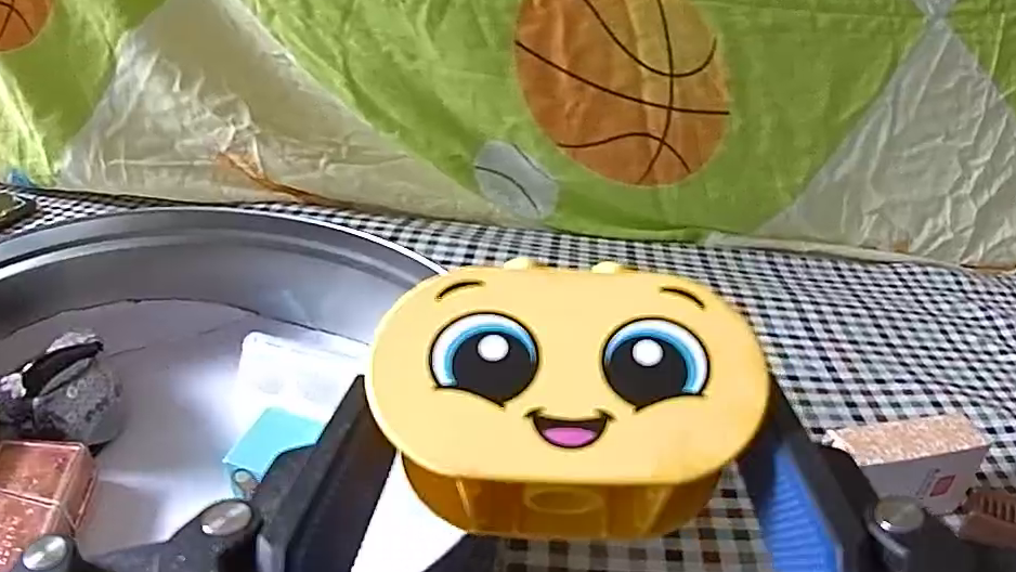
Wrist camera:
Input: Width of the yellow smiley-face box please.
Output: 5.9 cm
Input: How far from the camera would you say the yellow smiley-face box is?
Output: 9.4 cm
